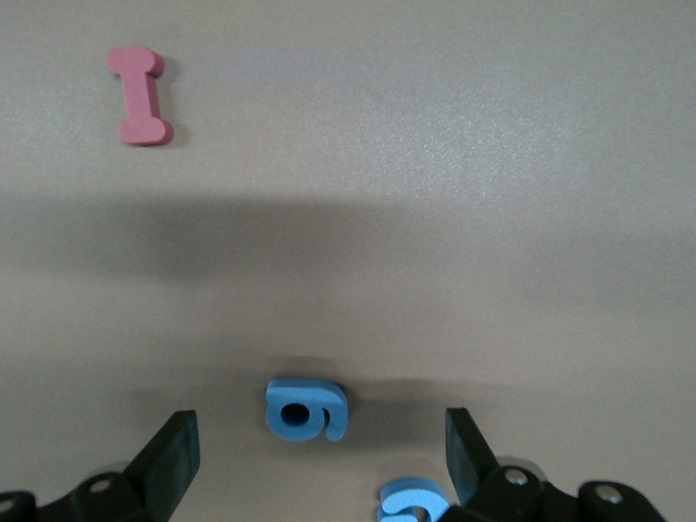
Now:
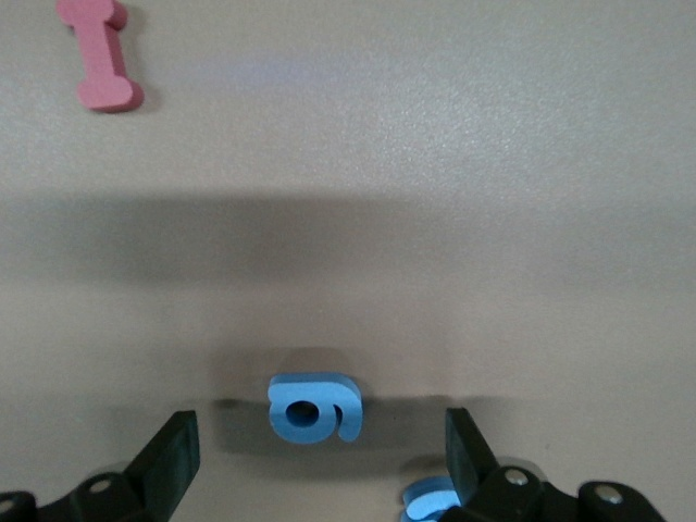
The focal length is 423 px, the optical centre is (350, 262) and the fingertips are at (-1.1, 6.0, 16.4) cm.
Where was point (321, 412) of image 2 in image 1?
[312, 414]
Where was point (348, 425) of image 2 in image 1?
[334, 427]
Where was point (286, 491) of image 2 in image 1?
[276, 483]
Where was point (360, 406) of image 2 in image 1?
[346, 410]
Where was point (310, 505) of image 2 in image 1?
[297, 496]
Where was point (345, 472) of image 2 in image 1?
[329, 468]
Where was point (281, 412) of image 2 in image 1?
[276, 413]
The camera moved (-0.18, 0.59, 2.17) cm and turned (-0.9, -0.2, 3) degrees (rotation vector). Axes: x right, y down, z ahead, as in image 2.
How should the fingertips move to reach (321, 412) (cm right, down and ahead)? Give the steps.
Match in image 1: (312, 414)
Lens distortion: small
With the camera's turn undone = (312, 414) rotated by (0.9, 0.2, -3) degrees = (321, 408)
Parallax in y = 408 - 412 = -4 px, too small to triangulate
Estimated depth ≈ 14.5 cm
Right of the camera = (x - centre x) × depth / focal length = (321 - 350) × 14.5 / 423 = -1.0 cm
Down from the camera = (y - centre y) × depth / focal length = (412 - 262) × 14.5 / 423 = 5.1 cm
Offset = (right, down, depth) - fingertips = (-1.0, 5.1, 14.5) - (-1.1, 6.0, 16.4) = (0.1, -0.9, -1.9) cm
Is that point where the fingertips would close? maybe
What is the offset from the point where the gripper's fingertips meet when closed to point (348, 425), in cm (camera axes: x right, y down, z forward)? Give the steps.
Match in image 1: (334, 427)
Lens distortion: small
With the camera's turn undone = (334, 427) rotated by (0.9, 0.2, -3) degrees = (344, 420)
Parallax in y = 420 - 425 = -5 px, too small to triangulate
Estimated depth ≈ 14.6 cm
Right of the camera = (x - centre x) × depth / focal length = (348 - 350) × 14.6 / 423 = -0.1 cm
Down from the camera = (y - centre y) × depth / focal length = (425 - 262) × 14.6 / 423 = 5.6 cm
Offset = (right, down, depth) - fingertips = (-0.1, 5.6, 14.6) - (-1.1, 6.0, 16.4) = (1.0, -0.4, -1.8) cm
Is that point where the fingertips would close? yes
